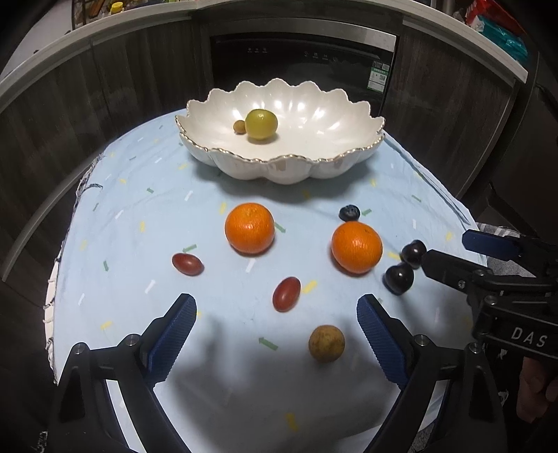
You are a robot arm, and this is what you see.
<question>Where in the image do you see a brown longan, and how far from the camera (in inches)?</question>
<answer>(x=326, y=343), 5.0 inches</answer>
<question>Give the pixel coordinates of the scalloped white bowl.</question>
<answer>(x=244, y=167)</answer>
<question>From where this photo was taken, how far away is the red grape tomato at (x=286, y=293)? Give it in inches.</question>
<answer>6.2 inches.</answer>
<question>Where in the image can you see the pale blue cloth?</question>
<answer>(x=139, y=216)</answer>
